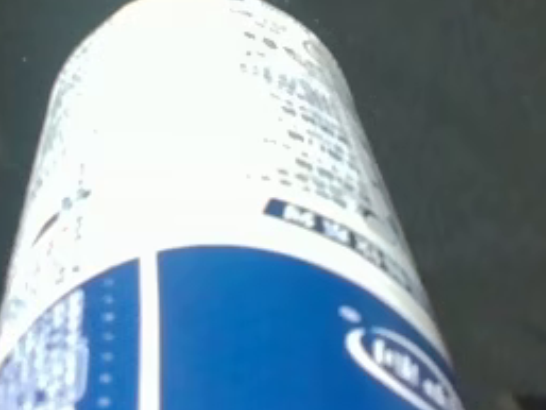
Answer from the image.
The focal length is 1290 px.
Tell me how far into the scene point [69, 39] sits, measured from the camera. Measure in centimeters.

45.5

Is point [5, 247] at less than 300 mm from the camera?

No.

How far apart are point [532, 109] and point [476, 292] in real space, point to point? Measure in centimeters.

6.2

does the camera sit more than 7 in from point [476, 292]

Yes.

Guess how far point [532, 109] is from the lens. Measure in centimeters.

42.7

